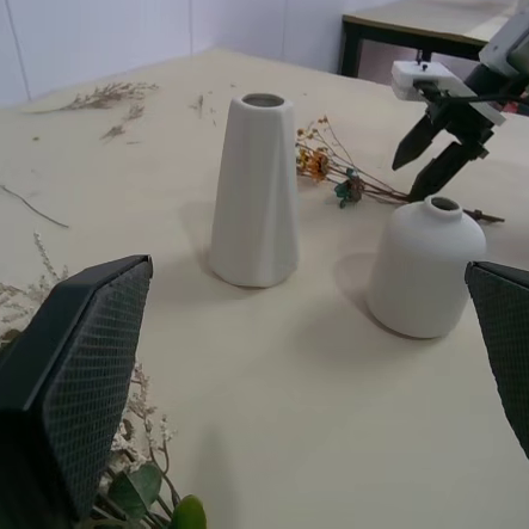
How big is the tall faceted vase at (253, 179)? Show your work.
True size ≈ 14.3 cm
Opposite edges: (253, 94), (253, 285)
Size in the image = 285 − 94 = 191 px
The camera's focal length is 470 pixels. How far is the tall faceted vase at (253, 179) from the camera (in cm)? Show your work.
Distance = focal length × true size / size in the image = 470 × 14.3 / 191 = 35.2 cm
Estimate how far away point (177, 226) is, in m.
0.44
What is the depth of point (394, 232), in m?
0.32
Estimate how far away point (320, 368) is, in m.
0.32
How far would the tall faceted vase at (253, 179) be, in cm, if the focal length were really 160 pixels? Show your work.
Distance = focal length × true size / size in the image = 160 × 14.3 / 191 = 12.0 cm
